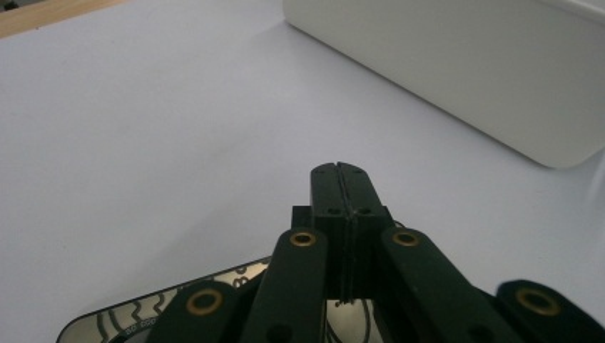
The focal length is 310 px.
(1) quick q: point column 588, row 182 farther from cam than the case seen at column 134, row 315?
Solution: yes
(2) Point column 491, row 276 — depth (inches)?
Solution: It's about 6.4 in away.
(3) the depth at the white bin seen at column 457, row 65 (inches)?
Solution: I'd say 7.7 in.
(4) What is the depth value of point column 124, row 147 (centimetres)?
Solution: Depth: 19.8 cm.
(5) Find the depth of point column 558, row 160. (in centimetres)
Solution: Roughly 19.6 cm from the viewpoint.
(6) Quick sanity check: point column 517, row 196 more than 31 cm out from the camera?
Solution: no
